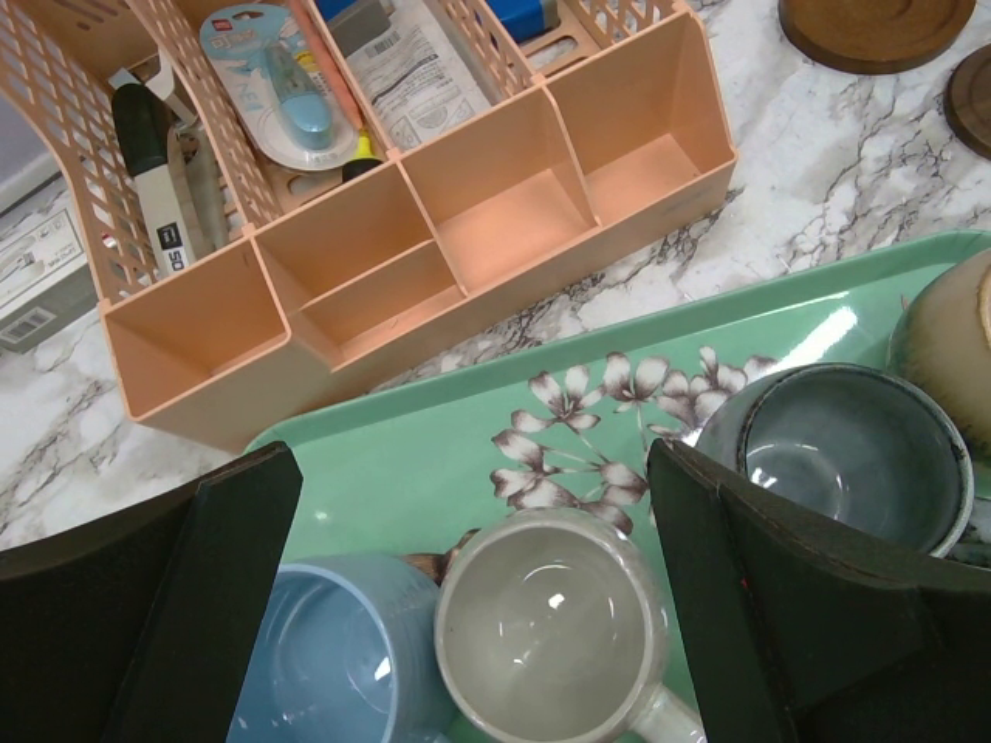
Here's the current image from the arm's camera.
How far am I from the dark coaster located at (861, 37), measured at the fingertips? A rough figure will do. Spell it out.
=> Thirty-nine centimetres
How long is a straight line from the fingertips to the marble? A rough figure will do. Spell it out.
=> Thirty-three centimetres
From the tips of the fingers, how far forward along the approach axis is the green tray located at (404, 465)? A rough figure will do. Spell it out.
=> Ten centimetres
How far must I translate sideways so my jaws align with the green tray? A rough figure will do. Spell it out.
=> Left: four centimetres
